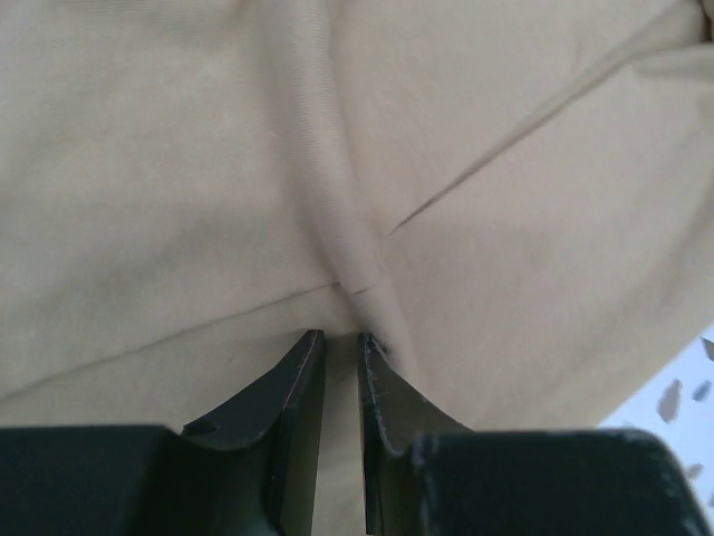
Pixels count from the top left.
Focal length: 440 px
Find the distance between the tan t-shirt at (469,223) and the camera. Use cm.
16.5 cm.
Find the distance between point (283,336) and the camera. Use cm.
15.2 cm.
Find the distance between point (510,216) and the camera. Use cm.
16.9 cm.
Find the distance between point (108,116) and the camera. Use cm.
12.7 cm.
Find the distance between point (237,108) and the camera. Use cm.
13.7 cm.
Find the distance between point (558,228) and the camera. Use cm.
17.6 cm.
